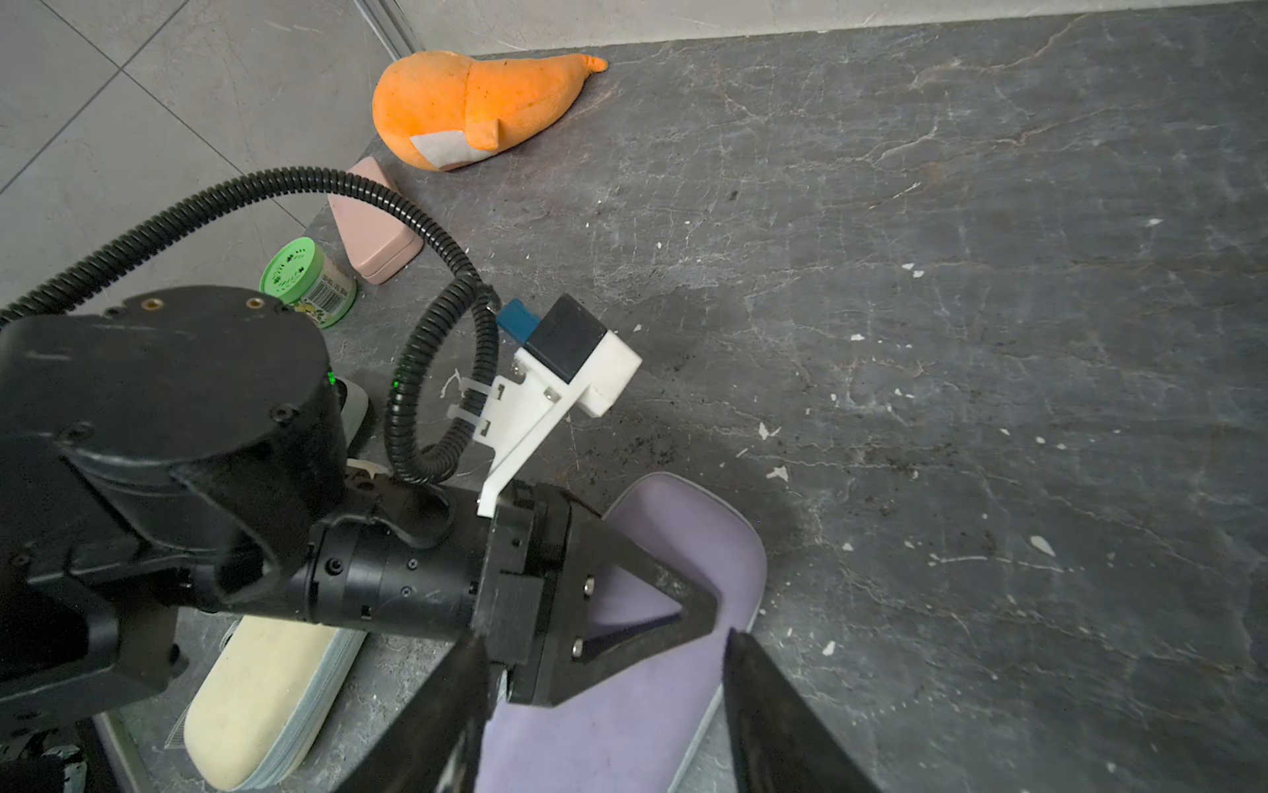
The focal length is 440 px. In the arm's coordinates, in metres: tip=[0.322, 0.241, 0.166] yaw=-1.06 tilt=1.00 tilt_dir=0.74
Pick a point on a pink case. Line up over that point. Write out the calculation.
Pink case: pixel (380, 243)
Spot straight below the gripper: (711, 654)
Offset right in the image ≈ -0.273 m
Offset up in the image ≈ 0.316 m
Image right, in the arm's axes = (cos(yaw), sin(yaw)) = (cos(-1.06), sin(-1.06)) = (0.489, -0.872)
Image up, in the arm's axes = (-sin(yaw), cos(yaw)) = (0.872, 0.489)
Move = offset right · image right + offset up · image up = -0.273 · (0.489, -0.872) + 0.316 · (0.872, 0.489) = (0.142, 0.393) m
Goal = tip + move = (0.322, 0.241) + (0.142, 0.393) = (0.464, 0.634) m
Length of the move = √(0.142² + 0.393²) = 0.418 m
Lined up to begin with (within 0.02 m)? 0.418 ≥ 0.02, so no
